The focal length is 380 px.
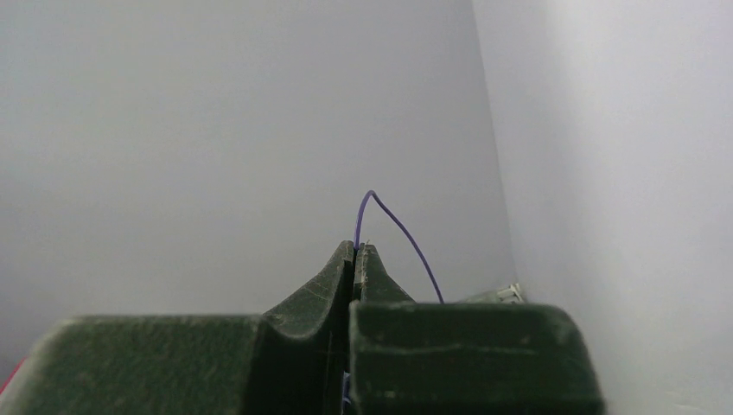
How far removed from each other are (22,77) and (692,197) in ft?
3.04

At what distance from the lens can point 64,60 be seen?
0.61 metres

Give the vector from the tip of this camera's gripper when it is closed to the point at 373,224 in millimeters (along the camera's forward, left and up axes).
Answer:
(655, -7, -21)

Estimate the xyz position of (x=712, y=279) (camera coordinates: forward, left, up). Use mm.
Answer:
(322, -294, -64)

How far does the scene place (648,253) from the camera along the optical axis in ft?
1.29

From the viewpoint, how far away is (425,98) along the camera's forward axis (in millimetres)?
698

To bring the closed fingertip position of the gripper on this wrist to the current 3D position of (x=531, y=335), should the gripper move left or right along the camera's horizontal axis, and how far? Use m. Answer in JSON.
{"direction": "right", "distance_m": 0.019}

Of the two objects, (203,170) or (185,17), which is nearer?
(185,17)

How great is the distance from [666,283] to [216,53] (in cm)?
70.5

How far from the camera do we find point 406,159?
0.75m

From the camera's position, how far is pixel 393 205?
78.8 cm

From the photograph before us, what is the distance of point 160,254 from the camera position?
78.0cm

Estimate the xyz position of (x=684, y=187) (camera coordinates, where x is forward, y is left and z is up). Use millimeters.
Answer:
(320, -268, 16)

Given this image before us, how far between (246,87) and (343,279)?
63.7 centimetres

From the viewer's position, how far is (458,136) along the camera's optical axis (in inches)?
28.97

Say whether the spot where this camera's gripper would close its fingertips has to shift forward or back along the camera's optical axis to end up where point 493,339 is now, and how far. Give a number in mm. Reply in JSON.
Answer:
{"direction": "back", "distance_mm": 117}

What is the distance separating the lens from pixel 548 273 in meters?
0.69

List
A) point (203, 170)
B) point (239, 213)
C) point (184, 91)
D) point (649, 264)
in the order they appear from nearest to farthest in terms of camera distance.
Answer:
point (649, 264) → point (184, 91) → point (203, 170) → point (239, 213)

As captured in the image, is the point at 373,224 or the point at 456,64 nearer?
the point at 456,64

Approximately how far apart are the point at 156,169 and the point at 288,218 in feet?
0.86

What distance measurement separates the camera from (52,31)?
0.60m

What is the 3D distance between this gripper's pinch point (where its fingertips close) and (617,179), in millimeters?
375

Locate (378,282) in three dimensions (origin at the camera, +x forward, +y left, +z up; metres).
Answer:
(0.099, -0.001, -0.020)

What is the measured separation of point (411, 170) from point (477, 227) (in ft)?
0.69

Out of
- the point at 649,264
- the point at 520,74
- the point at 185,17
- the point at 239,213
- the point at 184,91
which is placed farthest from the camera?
the point at 239,213

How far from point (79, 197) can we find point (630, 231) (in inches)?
35.42
